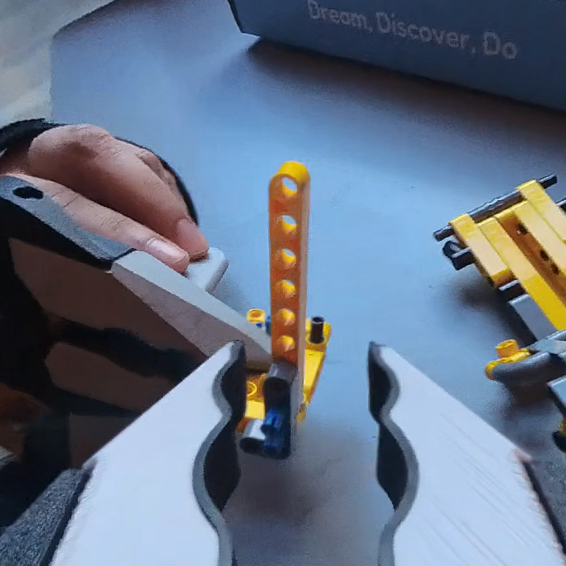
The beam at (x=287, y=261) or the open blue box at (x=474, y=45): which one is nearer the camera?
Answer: The beam
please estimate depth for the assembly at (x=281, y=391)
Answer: 0.147m
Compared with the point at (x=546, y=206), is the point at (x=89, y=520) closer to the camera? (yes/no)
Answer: Yes
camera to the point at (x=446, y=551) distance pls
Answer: 0.070m
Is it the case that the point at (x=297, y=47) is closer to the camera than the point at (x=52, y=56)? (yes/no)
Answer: Yes
